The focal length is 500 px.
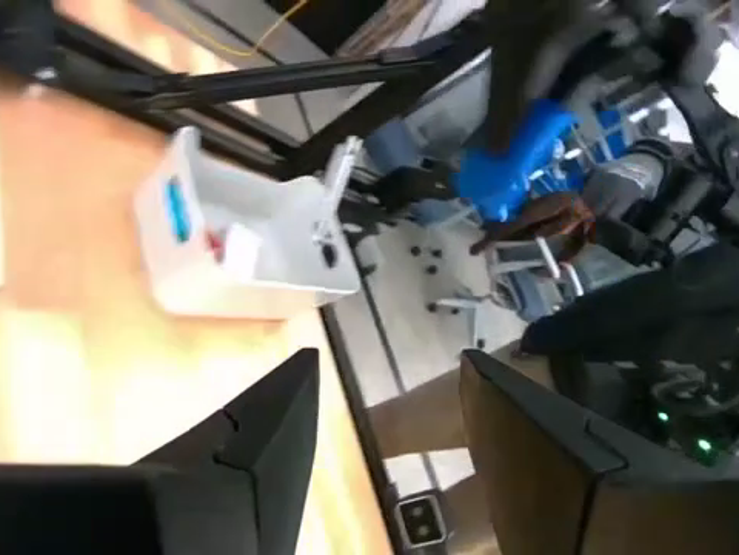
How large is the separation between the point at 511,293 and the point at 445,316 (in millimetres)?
434

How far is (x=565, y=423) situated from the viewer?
0.238 feet

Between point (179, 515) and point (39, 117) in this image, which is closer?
point (179, 515)

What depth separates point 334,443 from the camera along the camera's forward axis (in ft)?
1.622

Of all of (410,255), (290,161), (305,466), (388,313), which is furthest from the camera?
(410,255)

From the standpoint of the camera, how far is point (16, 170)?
341 mm

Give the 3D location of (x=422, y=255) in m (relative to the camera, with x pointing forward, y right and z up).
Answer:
(3.403, 0.353, 0.150)

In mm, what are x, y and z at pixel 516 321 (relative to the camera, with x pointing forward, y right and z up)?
(3497, 1008, -304)

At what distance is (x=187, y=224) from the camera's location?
359mm

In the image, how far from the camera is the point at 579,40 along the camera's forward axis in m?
0.229

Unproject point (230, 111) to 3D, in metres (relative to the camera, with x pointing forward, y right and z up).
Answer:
(0.573, -0.163, 0.193)

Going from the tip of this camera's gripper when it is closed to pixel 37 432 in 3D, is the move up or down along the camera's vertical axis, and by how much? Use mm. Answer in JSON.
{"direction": "down", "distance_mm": 70}

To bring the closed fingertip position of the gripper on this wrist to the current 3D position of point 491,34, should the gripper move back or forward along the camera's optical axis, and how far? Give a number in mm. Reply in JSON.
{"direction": "forward", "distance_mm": 132}

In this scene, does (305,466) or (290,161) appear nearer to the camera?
(305,466)

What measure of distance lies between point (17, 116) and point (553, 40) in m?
0.375

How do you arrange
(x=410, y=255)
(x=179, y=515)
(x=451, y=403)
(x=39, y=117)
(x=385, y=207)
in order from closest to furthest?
(x=179, y=515), (x=39, y=117), (x=385, y=207), (x=451, y=403), (x=410, y=255)

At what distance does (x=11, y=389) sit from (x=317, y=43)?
3549mm

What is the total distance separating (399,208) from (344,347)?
327mm

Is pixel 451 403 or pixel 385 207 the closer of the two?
pixel 385 207

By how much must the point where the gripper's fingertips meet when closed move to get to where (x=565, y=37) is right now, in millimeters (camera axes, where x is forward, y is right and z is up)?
(115, 82, 126)

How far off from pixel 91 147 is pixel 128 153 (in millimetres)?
36

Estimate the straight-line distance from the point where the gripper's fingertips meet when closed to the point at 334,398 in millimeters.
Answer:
435

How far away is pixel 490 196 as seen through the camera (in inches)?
9.94

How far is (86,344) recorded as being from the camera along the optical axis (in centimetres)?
32.5

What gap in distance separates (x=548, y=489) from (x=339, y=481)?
0.439 m

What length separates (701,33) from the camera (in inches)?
9.81

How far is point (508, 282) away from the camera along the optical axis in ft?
10.121
